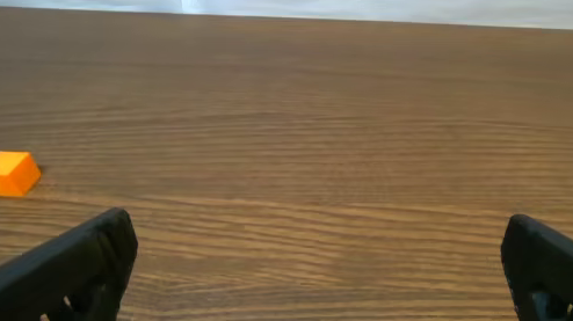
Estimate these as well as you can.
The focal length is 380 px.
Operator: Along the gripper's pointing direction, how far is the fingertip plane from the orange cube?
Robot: roughly 16.5 centimetres
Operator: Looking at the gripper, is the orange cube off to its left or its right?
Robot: left
